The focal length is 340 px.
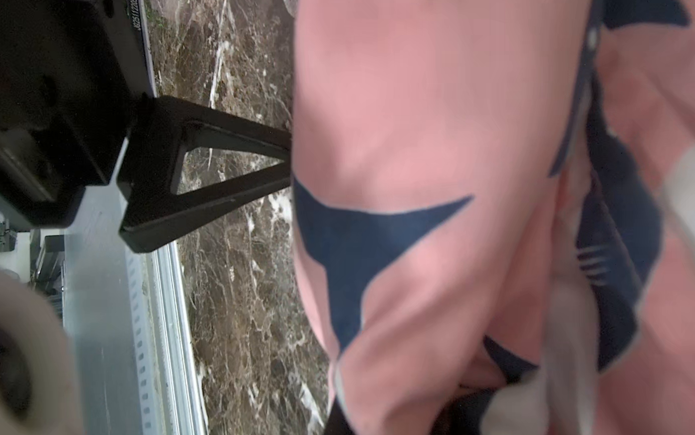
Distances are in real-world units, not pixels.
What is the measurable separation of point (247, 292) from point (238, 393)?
0.196ft

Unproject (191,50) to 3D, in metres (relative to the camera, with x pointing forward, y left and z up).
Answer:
(0.267, 0.122, 0.124)

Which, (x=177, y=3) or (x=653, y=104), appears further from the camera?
(x=177, y=3)

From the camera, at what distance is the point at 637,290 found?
0.231 ft

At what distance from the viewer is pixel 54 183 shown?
0.112 meters

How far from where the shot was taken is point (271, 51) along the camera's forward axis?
187 millimetres

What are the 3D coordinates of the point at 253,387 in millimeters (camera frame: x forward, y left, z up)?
(208, 54, -91)

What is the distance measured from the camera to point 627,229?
0.071 metres

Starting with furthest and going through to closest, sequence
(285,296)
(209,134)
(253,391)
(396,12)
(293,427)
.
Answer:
(253,391) > (285,296) > (209,134) > (293,427) > (396,12)

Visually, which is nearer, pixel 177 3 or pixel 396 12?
pixel 396 12

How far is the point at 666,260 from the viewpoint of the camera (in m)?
0.066

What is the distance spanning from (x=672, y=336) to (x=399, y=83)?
0.075m

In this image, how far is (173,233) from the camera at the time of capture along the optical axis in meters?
0.130

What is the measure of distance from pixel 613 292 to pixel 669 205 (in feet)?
0.071

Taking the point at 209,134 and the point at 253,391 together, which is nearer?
the point at 209,134

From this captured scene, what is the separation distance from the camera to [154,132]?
5.23 inches

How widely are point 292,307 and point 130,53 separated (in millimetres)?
122

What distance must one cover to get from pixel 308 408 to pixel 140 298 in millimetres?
338

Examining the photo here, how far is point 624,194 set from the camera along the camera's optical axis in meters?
0.070

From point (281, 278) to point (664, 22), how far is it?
0.173 meters

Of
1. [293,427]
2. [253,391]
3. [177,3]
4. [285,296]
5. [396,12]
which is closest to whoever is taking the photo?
[396,12]

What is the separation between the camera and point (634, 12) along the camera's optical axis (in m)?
0.067

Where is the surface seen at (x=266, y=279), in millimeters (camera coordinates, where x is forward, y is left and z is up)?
(195, 44, -31)
